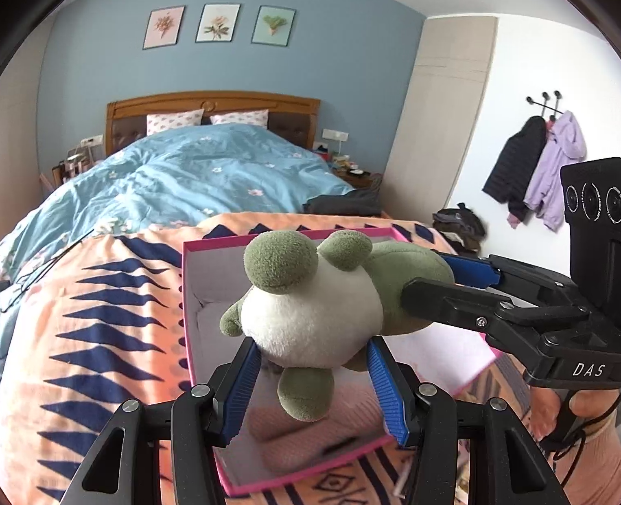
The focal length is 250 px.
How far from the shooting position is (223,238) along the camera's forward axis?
0.876ft

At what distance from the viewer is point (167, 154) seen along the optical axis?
1119 mm

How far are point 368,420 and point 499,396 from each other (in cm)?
26.7

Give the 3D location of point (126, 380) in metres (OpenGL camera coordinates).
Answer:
(-0.205, -0.133, -0.194)

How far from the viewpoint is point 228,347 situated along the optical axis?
0.27 meters

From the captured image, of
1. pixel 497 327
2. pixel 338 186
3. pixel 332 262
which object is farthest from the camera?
pixel 338 186

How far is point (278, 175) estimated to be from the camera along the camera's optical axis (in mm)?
1107

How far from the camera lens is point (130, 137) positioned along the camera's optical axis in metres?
1.45

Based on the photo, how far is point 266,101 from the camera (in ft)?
5.65

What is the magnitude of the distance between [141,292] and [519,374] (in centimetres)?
64.3

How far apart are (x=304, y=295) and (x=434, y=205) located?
2070mm

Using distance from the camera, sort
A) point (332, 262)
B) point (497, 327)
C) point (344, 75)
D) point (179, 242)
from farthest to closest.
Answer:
point (344, 75) > point (179, 242) > point (332, 262) > point (497, 327)

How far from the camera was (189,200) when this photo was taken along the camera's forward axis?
78.5 centimetres

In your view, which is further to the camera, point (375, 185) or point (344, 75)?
point (375, 185)

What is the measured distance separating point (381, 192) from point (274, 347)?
2621 mm

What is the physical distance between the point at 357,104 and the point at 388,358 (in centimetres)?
235.5

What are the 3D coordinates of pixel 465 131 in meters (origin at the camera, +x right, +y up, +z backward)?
(1.148, 0.946, -1.468)

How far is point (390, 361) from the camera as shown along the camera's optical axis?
9.0 cm

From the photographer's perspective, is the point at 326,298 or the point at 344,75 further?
the point at 344,75

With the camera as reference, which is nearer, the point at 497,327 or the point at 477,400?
the point at 497,327

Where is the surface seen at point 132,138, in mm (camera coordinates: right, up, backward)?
(-1390, 940, -1453)

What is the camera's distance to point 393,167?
229.5 centimetres

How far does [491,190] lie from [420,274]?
171.5 cm
